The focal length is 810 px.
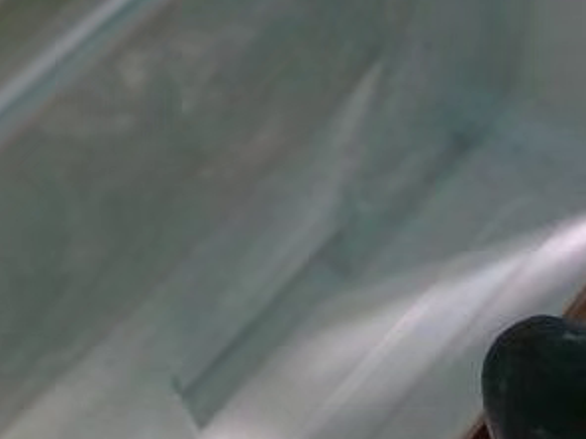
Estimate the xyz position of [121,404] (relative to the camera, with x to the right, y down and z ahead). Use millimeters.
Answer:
(-61, 66, 279)

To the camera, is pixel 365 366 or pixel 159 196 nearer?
pixel 159 196

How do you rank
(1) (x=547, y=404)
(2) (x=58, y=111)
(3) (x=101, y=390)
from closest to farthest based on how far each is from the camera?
(1) (x=547, y=404)
(2) (x=58, y=111)
(3) (x=101, y=390)

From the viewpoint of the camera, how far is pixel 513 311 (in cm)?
36.7

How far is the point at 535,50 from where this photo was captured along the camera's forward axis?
0.395m

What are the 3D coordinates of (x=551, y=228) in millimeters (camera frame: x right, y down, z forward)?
(118, 5, 389)

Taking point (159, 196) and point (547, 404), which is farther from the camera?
point (159, 196)

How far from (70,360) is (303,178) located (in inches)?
4.43

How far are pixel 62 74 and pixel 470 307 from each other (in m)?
0.244

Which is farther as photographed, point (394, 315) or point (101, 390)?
point (394, 315)

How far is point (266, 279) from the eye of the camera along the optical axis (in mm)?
323

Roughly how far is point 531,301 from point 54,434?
0.219 m

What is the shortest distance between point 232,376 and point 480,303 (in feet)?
0.380

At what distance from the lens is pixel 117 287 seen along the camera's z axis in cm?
24.4

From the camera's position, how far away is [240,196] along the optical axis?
274 mm

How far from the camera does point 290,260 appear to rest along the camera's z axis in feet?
1.096

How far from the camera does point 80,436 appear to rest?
26.7 centimetres

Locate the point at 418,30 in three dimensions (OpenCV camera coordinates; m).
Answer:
(0.045, -0.068, 0.311)

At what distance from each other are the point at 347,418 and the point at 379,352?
3.4cm

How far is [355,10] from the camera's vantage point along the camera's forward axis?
0.882ft

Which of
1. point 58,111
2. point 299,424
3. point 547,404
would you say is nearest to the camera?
point 547,404

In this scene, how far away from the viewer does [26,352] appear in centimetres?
22.3

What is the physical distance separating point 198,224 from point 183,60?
0.068m
